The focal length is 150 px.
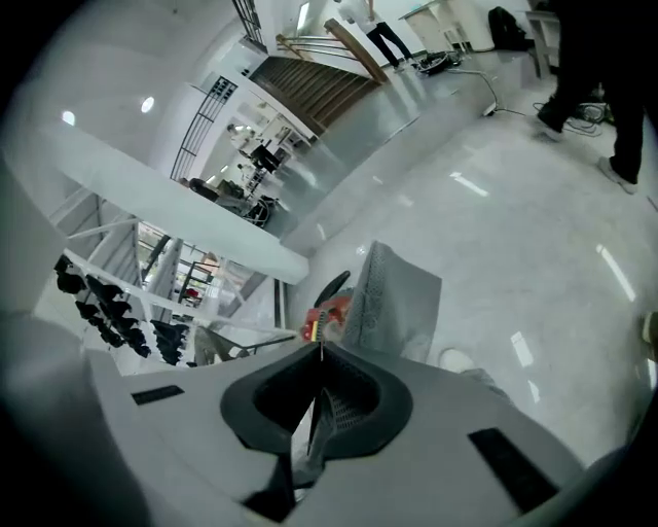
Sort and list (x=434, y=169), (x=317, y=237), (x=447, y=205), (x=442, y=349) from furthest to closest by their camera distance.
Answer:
(x=317, y=237) → (x=434, y=169) → (x=447, y=205) → (x=442, y=349)

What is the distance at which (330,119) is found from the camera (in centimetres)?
196.2

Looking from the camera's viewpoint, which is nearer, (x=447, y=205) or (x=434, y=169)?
(x=447, y=205)

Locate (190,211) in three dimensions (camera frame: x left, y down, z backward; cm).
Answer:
(83.6, -32.3, -75.8)

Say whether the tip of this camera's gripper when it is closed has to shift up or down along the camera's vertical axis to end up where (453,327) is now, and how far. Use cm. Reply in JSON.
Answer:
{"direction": "down", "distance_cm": 20.7}

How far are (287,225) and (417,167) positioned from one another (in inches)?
44.52

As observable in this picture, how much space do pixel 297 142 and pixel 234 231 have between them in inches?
136.95

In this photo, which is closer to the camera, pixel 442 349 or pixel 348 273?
pixel 442 349

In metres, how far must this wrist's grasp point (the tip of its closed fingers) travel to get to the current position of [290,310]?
1.306

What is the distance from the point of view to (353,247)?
1.086 metres

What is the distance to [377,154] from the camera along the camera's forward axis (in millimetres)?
856

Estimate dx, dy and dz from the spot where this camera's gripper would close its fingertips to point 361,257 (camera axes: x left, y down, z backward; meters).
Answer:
(-0.238, -0.091, -0.893)

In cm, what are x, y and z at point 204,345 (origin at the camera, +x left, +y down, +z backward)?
(78.0, 52.2, -77.9)

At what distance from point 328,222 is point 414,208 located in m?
0.626

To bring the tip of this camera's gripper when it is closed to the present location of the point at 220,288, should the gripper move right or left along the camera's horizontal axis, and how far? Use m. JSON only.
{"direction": "left", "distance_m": 0.719}

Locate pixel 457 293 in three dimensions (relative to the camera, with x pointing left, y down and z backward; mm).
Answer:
(-556, 128, -540)

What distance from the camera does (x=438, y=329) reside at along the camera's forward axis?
1.779 ft

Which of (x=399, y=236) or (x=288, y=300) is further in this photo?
(x=288, y=300)

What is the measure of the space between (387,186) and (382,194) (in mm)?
61

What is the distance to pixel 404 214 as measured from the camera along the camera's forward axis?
87.7 cm

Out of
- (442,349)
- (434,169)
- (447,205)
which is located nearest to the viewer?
(442,349)

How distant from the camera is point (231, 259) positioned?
105.6 centimetres

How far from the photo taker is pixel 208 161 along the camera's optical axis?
440.6 cm

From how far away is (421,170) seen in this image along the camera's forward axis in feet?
2.901

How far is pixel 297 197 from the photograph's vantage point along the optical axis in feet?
4.805

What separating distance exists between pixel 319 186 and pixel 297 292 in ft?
3.010

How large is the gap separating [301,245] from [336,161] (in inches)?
31.04
